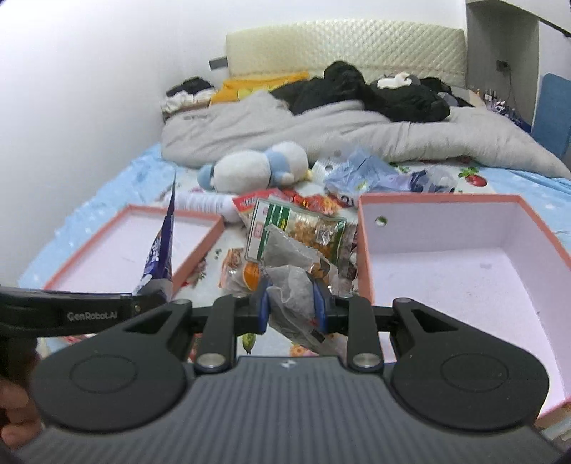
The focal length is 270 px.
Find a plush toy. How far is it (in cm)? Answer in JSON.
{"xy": [242, 171], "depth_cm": 55.4}
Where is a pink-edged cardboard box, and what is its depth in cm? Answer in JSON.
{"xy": [482, 260], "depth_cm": 38.3}
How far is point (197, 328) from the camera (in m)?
0.087
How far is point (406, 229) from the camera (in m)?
0.404
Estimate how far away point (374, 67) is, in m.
1.599
